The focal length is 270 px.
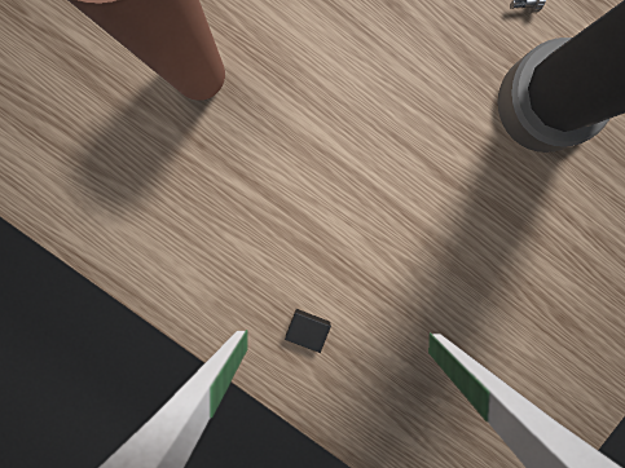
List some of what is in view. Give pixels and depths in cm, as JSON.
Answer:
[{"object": "block", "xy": [308, 330], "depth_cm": 22.9}, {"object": "cup", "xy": [159, 34], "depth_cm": 15.3}, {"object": "bolt", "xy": [532, 3], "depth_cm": 22.9}]

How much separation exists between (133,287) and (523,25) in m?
0.42

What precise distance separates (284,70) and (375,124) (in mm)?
94

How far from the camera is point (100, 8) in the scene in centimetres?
12.9

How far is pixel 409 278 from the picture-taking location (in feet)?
0.80

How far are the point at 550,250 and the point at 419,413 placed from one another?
0.630ft

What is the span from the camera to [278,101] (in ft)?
0.78

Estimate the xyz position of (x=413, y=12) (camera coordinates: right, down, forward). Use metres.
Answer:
(0.089, -0.196, 0.238)

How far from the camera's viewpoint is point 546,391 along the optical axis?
0.24m

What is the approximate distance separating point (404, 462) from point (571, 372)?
0.577 feet

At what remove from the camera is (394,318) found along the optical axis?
24.3cm

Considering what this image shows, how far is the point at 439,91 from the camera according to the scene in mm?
240

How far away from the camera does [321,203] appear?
0.790 ft

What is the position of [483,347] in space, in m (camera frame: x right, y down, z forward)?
(0.157, 0.104, 0.244)

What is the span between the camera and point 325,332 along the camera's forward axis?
22.9cm
